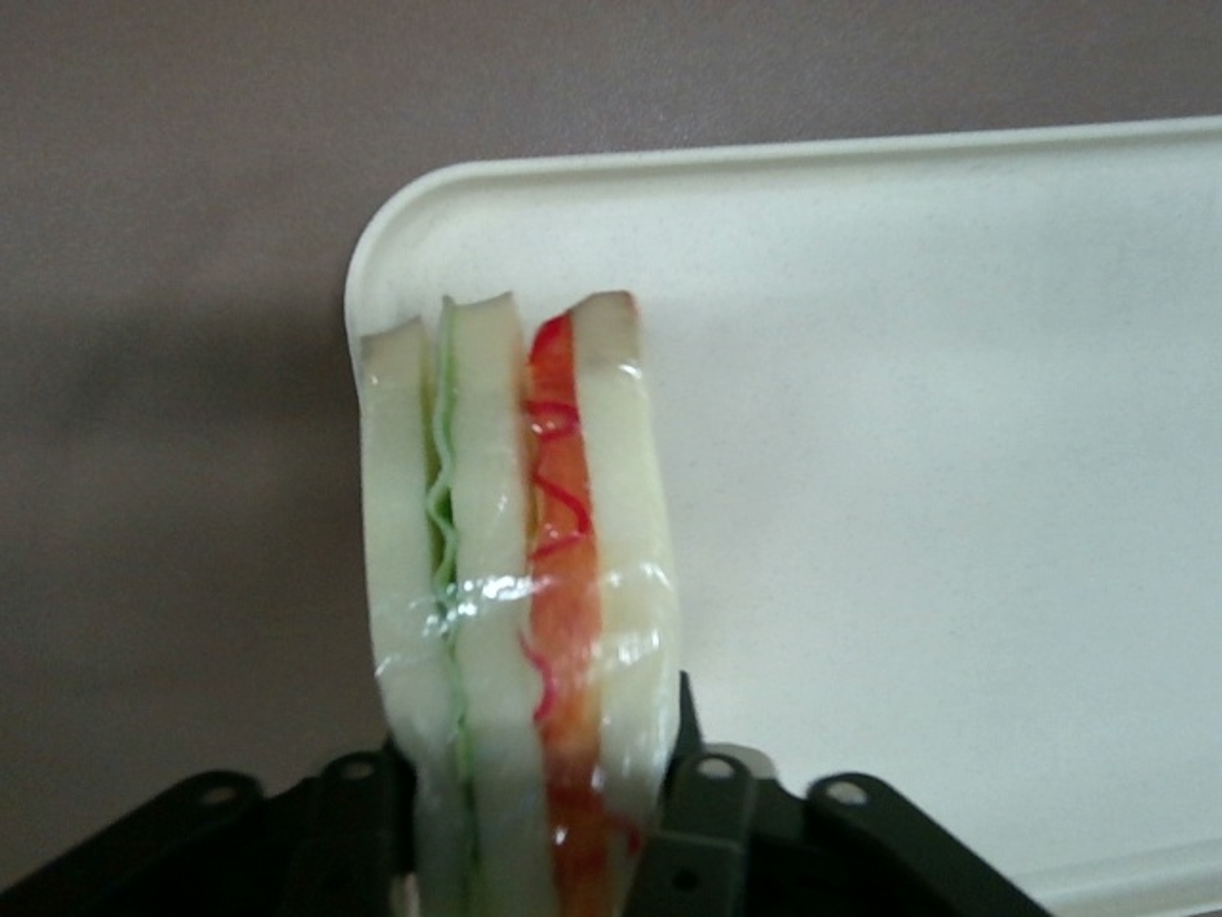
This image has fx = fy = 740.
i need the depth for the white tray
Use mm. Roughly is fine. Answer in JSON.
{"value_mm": 213}
